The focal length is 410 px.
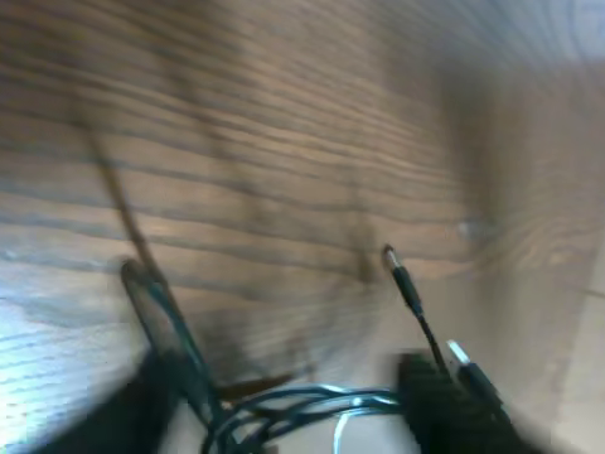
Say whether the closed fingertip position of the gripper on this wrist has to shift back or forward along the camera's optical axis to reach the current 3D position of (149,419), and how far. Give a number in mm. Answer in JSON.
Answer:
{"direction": "back", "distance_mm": 21}

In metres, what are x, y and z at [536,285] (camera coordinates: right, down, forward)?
(0.298, 0.075, 0.527)

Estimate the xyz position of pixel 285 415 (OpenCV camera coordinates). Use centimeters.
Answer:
(-1.0, 11.2, 24.3)

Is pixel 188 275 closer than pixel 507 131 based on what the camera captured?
Yes

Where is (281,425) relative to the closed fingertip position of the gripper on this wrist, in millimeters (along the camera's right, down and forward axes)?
(-9, 84, 146)

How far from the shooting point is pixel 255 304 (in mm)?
211

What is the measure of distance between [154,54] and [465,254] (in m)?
0.309

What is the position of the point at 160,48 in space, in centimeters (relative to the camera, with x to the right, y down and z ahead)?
(-5.4, -6.8, 15.5)

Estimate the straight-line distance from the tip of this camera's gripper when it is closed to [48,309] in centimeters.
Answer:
10.1

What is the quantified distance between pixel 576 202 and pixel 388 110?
0.461 m

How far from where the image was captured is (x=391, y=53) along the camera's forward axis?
0.812ft

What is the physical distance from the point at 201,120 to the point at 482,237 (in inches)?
12.01

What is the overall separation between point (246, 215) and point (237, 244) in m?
0.015

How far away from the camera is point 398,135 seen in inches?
10.56

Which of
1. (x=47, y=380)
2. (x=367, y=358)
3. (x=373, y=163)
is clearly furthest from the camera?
(x=367, y=358)

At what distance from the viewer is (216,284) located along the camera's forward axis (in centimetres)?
19.2

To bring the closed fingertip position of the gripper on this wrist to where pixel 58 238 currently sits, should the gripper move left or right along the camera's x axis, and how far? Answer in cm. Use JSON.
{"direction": "left", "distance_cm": 8.3}

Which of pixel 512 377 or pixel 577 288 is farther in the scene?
pixel 577 288

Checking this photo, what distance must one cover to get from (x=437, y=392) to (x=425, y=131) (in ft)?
0.797

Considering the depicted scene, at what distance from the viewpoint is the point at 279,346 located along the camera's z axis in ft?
0.752

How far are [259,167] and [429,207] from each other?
0.163 metres

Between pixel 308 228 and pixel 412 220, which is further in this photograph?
pixel 412 220

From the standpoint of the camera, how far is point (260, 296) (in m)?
0.213

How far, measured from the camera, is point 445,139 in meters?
0.308

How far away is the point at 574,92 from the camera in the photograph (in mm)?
486

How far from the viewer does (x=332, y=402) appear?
27.3 centimetres

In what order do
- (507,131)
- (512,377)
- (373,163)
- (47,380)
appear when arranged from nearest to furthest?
(47,380)
(373,163)
(507,131)
(512,377)
